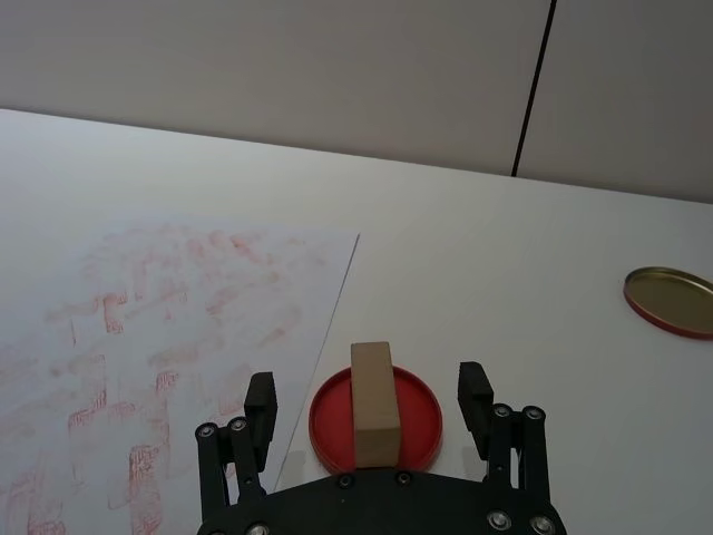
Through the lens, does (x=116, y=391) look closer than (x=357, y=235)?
Yes

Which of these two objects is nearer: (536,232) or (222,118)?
(536,232)

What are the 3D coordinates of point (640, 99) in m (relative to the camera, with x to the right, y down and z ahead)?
(0.234, -0.138, 0.357)

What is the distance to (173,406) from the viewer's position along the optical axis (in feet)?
0.74

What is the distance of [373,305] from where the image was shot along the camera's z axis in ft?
0.94

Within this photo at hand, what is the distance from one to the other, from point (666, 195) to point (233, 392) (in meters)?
0.41

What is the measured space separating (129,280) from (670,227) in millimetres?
418

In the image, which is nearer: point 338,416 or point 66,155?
point 338,416

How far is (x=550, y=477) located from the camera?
0.653 feet

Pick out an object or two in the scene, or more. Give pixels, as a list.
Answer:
- stamp (373,399)

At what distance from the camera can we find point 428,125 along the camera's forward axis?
1.387 feet

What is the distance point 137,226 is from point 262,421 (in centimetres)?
25.9

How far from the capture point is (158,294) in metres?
0.29

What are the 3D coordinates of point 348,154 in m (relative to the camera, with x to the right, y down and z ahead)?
(-0.007, -0.121, 0.467)

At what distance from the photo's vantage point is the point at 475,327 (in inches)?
10.70

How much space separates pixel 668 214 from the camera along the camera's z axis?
0.37 meters

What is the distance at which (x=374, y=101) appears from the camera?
42.4 centimetres

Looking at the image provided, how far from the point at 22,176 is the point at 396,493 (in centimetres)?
47.5
